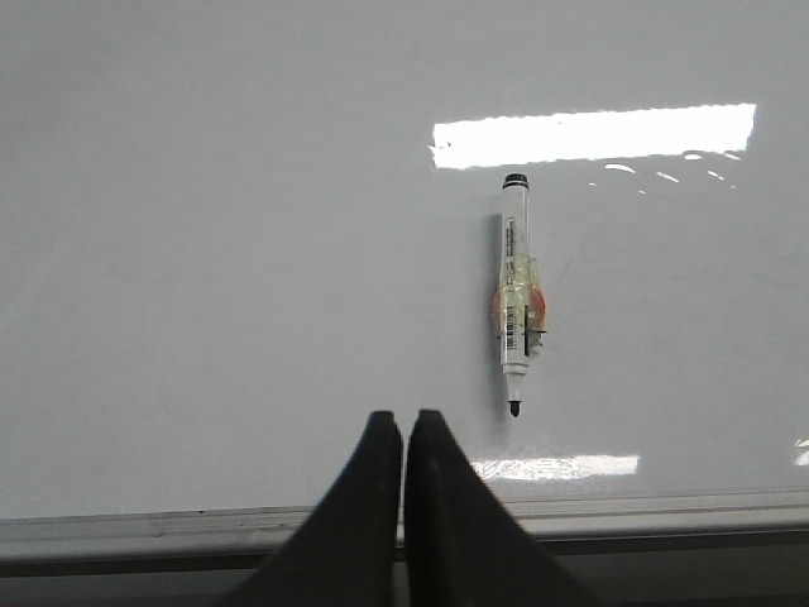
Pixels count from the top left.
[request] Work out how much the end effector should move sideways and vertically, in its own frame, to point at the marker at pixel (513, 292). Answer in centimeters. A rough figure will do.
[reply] 6 centimeters to the right and 5 centimeters down
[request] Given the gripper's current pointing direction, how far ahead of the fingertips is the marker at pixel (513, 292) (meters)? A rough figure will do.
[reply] 0.21 meters
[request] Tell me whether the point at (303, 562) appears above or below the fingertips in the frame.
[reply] below
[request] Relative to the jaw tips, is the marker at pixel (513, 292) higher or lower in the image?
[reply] higher
